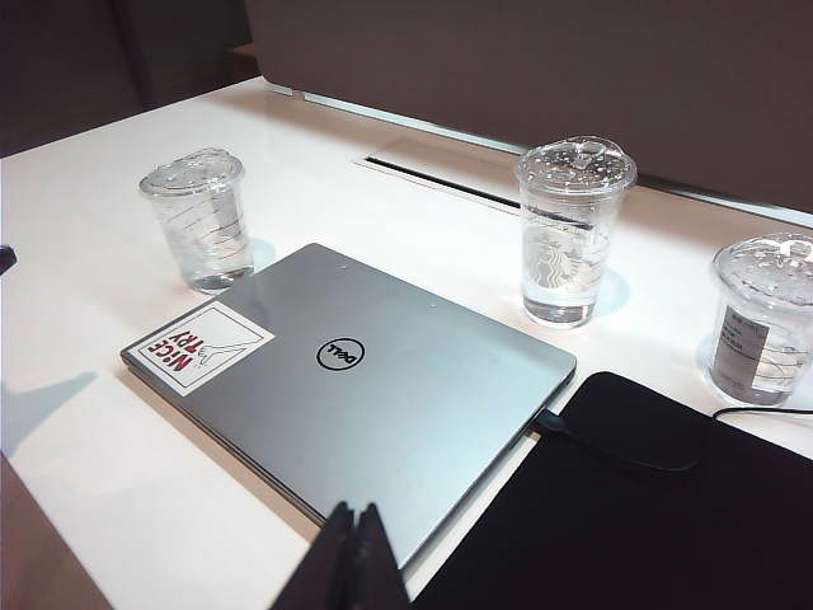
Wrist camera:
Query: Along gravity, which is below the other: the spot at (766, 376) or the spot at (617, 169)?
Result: The spot at (766, 376).
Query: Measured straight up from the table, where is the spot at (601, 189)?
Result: 5.5 in.
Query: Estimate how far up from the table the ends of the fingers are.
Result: 9.9 in.
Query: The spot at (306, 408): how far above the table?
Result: 0.7 in.
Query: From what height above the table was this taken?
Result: 13.3 in.
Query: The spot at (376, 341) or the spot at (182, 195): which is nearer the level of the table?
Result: The spot at (376, 341).
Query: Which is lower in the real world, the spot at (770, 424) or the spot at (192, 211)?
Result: The spot at (770, 424).
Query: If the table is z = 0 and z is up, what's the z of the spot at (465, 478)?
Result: 0.7 in.
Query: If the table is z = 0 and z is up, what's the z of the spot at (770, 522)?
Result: 0.0 in.
